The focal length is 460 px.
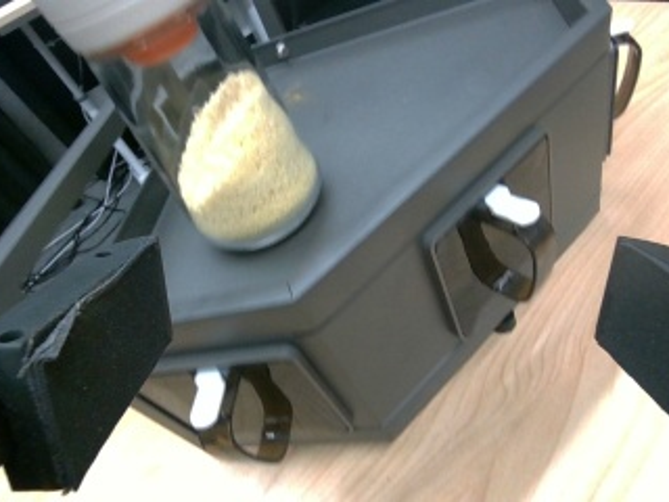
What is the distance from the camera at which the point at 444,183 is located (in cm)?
17.7

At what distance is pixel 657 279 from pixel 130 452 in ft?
1.03

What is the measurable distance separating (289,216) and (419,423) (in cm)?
13.4

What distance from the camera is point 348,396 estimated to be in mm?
202

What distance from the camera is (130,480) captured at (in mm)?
285

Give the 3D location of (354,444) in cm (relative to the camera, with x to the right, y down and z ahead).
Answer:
(1.1, 10.8, 25.3)

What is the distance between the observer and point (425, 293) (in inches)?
7.96

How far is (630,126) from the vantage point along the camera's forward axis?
1.096 feet

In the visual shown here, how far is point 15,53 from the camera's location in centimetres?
168.4

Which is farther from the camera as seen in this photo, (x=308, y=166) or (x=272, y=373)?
(x=308, y=166)

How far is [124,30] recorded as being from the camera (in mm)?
169

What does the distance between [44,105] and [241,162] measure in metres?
1.99

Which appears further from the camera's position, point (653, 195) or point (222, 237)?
point (653, 195)

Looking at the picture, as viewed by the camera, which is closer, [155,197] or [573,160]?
[573,160]

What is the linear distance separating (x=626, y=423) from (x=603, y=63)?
0.17m

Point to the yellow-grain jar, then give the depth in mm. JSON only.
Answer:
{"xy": [235, 157], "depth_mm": 201}

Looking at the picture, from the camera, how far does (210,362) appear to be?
0.615 ft

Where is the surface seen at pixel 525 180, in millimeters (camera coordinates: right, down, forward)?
(88, -32, 207)
